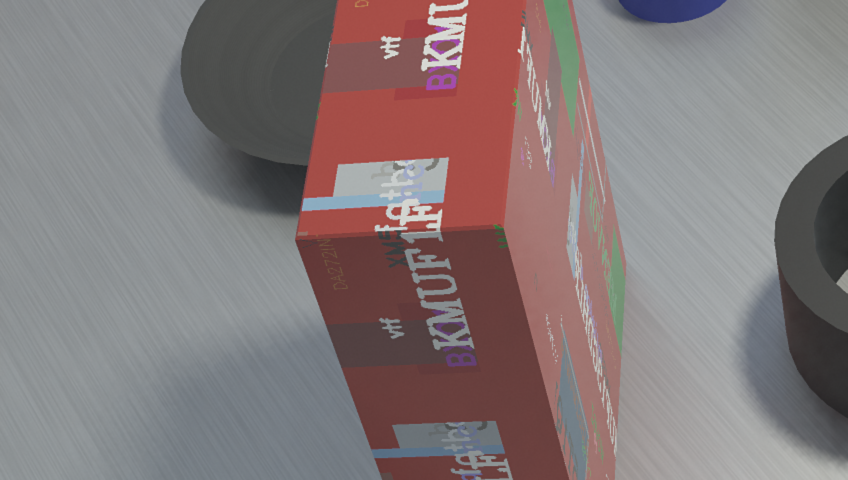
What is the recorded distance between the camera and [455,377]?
64.6 cm

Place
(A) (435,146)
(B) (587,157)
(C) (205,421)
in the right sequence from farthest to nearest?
(C) (205,421)
(B) (587,157)
(A) (435,146)

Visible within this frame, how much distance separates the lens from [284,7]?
0.949m

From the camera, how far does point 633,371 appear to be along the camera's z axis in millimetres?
802

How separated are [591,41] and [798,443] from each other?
214mm

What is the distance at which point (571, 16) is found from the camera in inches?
28.93

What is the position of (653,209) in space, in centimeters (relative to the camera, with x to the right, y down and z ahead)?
(8.4, -1.1, 85.0)

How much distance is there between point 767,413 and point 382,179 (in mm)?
221

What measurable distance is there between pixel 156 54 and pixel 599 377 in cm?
29.5

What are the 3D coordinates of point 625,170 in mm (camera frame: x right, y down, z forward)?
(75, -26, 865)

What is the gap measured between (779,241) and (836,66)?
13.8cm

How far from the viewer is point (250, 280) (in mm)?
866

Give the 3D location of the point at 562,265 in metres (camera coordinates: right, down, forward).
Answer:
(0.041, 0.008, 0.688)

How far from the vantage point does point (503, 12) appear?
2.128ft

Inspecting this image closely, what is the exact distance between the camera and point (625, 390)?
0.798m

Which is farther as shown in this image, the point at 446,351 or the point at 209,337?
the point at 209,337

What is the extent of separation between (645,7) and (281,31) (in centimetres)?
14.9

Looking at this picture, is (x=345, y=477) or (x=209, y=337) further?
(x=209, y=337)

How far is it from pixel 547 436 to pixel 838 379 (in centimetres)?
13.9

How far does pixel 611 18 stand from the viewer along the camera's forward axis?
3.022 feet

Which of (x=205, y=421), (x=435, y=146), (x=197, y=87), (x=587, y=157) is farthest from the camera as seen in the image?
(x=197, y=87)

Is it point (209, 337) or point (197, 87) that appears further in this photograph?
point (197, 87)

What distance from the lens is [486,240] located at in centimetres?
60.1
